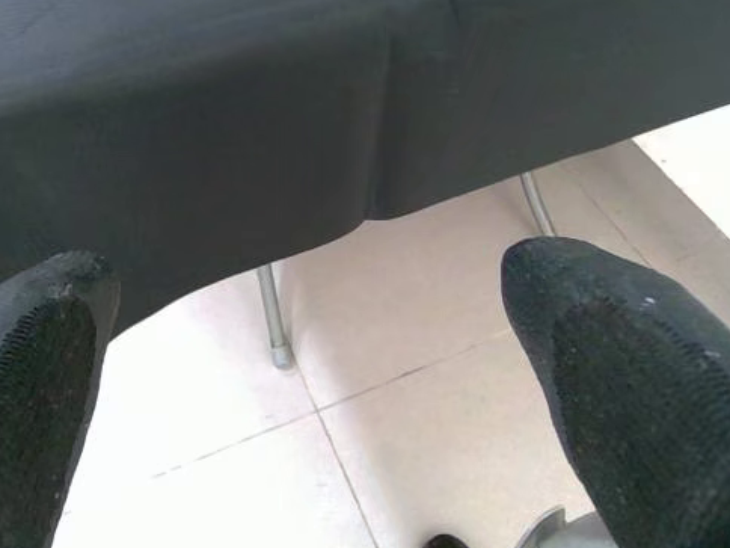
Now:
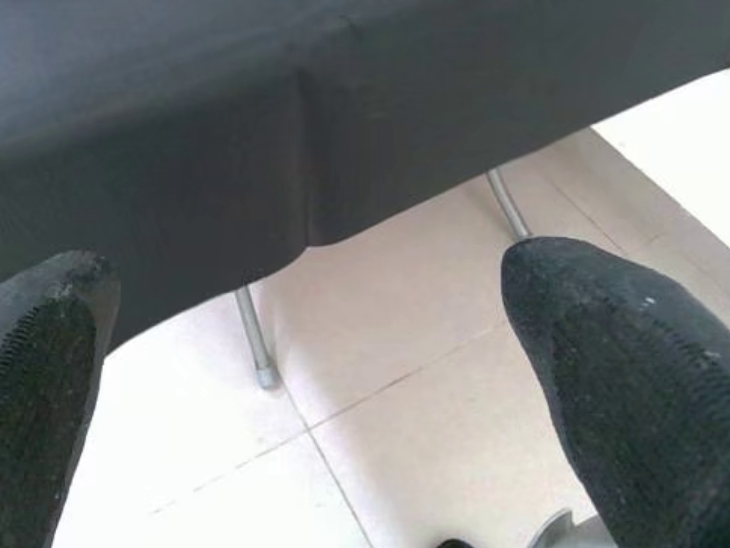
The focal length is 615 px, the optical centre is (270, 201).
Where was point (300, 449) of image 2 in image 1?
[308, 429]
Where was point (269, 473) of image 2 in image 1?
[274, 448]
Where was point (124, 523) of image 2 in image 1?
[127, 481]
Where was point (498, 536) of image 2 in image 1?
[493, 534]
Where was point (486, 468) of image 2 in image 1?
[491, 468]
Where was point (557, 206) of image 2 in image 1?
[588, 216]
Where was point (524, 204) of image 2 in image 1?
[554, 211]
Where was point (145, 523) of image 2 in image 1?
[148, 483]
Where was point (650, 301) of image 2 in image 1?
on the gripper
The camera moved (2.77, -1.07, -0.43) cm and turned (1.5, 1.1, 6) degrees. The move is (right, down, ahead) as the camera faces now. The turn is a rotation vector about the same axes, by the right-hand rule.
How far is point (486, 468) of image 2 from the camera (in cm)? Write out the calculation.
Same point in image 1: (491, 468)
Lens distortion: small
Corrected for the turn = (491, 468) rotated by (-1.5, -1.1, -6) degrees = (508, 461)
Disparity in x = 508 - 486 = 22 px
Pixels from centre = 508 - 270 = 238 px
Depth = (focal length · move right - pixels from centre · move ahead) / disparity = (615 · 2.77 - 238 · (-0.43)) / 22 = (1703.55 - (-102.34)) / 22 = 1805.89 / 22 = 82.1 cm
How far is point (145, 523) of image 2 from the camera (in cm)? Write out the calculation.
Same point in image 1: (148, 483)
Lens distortion: small
Corrected for the turn = (148, 483) rotated by (-1.5, -1.1, -6) degrees = (166, 516)
Disparity in x = 166 - 145 = 21 px
Pixels from centre = 166 - 270 = -104 px
Depth = (focal length · move right - pixels from centre · move ahead) / disparity = (615 · 2.77 - (-104) · (-0.43)) / 21 = (1703.55 - 44.72) / 21 = 1658.83 / 21 = 79.0 cm
